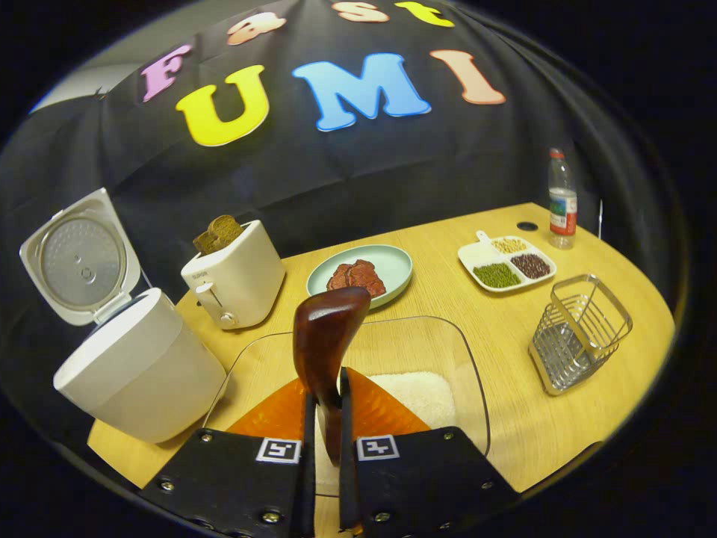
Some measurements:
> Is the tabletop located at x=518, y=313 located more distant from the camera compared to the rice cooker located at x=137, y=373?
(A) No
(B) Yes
(B) Yes
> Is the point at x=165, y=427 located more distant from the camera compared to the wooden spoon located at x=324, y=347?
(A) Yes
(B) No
(A) Yes
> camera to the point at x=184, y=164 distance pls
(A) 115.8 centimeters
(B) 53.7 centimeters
(B) 53.7 centimeters
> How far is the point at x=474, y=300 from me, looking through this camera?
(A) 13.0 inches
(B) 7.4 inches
(A) 13.0 inches
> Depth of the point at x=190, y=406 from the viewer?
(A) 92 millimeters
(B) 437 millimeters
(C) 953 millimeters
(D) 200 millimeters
(D) 200 millimeters
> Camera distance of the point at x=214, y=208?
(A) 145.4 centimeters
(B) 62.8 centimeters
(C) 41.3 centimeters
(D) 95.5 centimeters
(B) 62.8 centimeters
